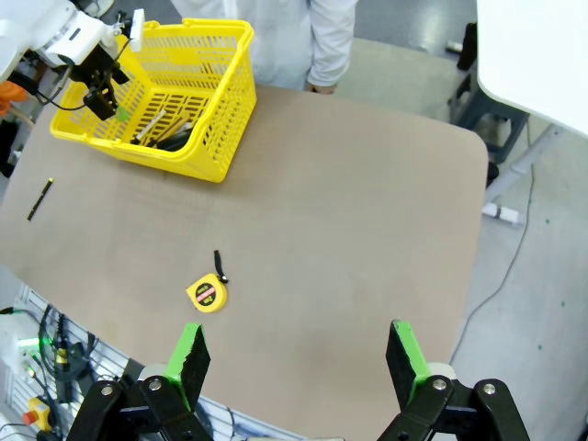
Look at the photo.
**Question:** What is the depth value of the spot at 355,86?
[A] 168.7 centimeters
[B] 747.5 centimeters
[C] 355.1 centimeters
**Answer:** [A]

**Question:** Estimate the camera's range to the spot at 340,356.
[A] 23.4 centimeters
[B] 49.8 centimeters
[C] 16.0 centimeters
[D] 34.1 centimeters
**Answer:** [B]

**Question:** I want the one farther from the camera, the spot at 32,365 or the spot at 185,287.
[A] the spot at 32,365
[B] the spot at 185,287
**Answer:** [A]

